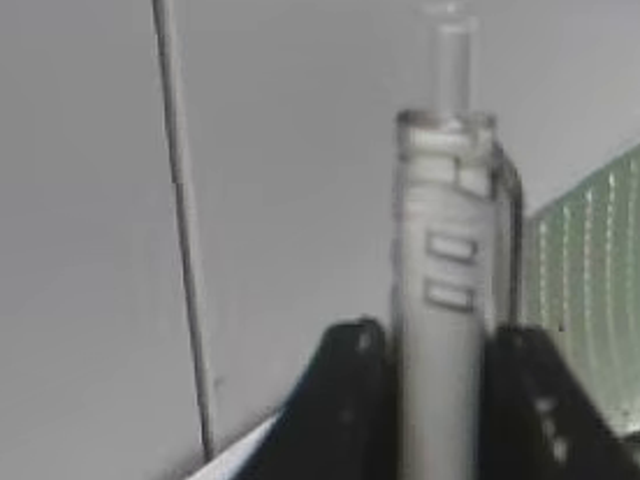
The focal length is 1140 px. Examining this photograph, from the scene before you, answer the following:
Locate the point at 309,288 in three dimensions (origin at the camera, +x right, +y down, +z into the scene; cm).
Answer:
(-0.3, 1.6, 39.0)

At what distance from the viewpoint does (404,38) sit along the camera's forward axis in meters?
0.38

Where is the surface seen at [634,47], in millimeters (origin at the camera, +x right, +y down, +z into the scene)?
(141, -86, 499)

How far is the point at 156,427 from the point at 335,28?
132 millimetres

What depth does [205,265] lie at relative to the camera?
34.8 cm

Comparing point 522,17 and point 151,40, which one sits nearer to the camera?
point 151,40

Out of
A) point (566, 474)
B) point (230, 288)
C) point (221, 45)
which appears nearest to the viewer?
point (566, 474)

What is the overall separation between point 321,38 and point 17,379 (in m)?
0.13

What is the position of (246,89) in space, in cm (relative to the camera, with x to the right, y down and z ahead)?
(-2.1, -4.4, 33.2)

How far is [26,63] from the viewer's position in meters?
0.28

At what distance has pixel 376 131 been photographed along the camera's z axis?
38.5cm

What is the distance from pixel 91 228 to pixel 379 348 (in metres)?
0.21

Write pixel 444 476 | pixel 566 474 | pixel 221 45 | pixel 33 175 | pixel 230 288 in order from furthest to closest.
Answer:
pixel 230 288 → pixel 221 45 → pixel 33 175 → pixel 444 476 → pixel 566 474

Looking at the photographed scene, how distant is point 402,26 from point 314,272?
0.09m

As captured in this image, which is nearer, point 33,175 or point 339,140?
point 33,175

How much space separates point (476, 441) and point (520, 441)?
17 millimetres

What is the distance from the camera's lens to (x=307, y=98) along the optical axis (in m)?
0.35

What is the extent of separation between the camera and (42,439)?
32.4cm

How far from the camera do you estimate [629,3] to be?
0.48m

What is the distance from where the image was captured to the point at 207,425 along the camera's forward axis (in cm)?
37.8

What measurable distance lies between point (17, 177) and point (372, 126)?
0.13 metres

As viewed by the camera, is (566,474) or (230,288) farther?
(230,288)

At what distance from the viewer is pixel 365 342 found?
114 millimetres
